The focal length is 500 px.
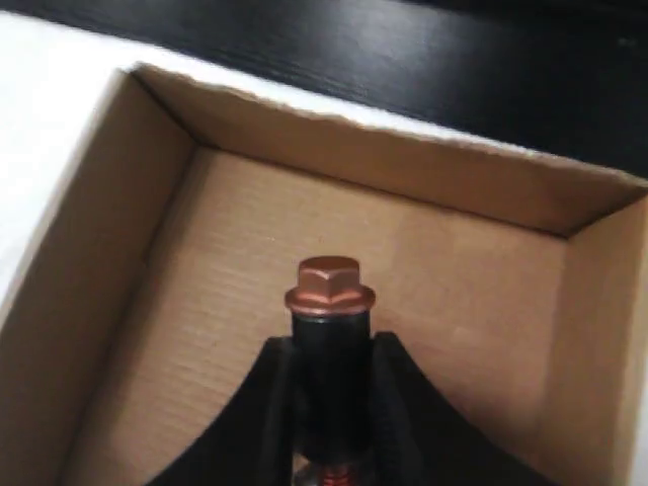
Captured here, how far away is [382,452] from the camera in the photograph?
0.333 ft

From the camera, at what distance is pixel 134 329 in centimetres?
17.0

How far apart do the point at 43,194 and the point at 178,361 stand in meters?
0.09

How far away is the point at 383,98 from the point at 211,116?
0.07 meters

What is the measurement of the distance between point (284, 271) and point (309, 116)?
5.9 centimetres

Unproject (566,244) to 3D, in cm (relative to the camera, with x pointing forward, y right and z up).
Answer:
(16.7, 8.0, -0.8)

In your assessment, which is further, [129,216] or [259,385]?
[129,216]

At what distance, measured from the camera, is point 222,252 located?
6.92 inches

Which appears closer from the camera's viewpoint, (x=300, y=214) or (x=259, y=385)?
(x=259, y=385)

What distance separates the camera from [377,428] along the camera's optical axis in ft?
0.34

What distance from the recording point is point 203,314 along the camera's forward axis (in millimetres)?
169

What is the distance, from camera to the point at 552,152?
0.18m

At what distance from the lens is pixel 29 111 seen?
20.3 centimetres

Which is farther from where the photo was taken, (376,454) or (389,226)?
(389,226)

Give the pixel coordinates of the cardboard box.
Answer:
(385, 167)

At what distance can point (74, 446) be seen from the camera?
0.16 metres

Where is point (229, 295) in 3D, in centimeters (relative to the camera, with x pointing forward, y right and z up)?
(17.0, -3.3, -2.5)

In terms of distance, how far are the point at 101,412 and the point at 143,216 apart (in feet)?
0.21
